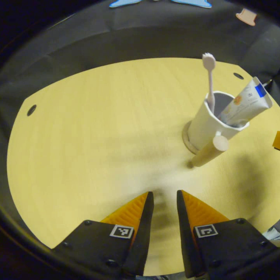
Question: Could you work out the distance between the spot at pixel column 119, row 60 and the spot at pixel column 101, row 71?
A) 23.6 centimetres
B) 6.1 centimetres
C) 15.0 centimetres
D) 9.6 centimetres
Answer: D

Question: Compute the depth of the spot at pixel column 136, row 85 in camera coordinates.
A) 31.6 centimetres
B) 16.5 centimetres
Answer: A

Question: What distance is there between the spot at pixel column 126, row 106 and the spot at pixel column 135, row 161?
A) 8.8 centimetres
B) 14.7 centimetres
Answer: B

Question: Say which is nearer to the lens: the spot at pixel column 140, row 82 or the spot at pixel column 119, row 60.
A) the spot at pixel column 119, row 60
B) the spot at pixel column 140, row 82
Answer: B

